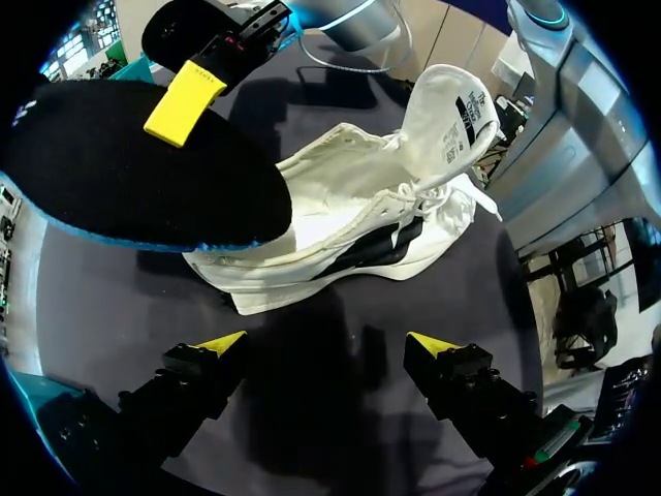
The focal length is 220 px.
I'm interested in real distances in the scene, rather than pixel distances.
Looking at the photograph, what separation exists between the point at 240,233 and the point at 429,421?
242 millimetres

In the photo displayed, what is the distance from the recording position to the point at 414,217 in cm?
15.5

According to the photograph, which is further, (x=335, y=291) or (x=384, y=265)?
(x=335, y=291)

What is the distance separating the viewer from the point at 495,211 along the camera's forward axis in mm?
131

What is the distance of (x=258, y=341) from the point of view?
0.178 meters

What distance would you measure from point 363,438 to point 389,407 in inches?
1.63

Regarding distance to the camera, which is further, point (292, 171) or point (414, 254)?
point (414, 254)

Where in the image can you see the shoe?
[352, 222]

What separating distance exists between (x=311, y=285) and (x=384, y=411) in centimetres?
14.2

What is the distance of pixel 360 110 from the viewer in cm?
31.3

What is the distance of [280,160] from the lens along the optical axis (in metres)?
0.253

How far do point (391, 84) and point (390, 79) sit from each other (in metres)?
0.037

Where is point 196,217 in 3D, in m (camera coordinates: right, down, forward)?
(-0.046, -0.013, 0.066)

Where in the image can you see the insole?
[133,176]

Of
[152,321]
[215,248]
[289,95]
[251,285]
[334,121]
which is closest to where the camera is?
[215,248]

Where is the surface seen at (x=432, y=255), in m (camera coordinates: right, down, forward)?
(0.100, 0.002, 0.195)

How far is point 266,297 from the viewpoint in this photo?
17.2 cm

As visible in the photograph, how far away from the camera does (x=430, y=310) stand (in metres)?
0.202

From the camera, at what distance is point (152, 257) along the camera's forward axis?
192 millimetres
